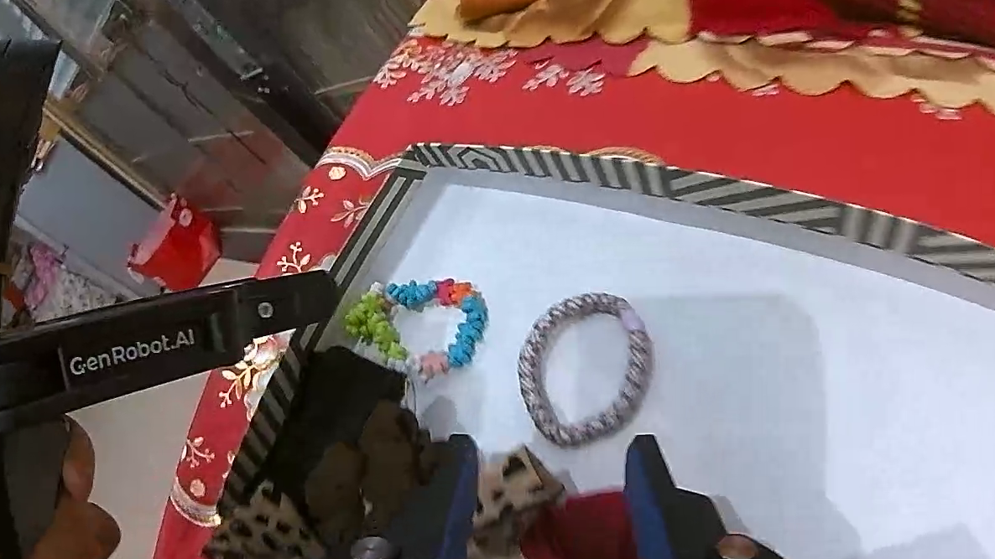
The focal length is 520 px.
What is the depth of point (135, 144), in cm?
153.5
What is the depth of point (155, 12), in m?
0.67
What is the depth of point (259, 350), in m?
0.30
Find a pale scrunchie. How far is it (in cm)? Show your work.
Pixel: (581, 305)
Edges: (521, 393), (651, 340)
Span in the image = √((651 - 521)² + (393 - 340)²) = 140 px
True span ≈ 5.6 cm
Depth = focal length × true span / span in the image = 520 × 5.6 / 140 = 20.8 cm
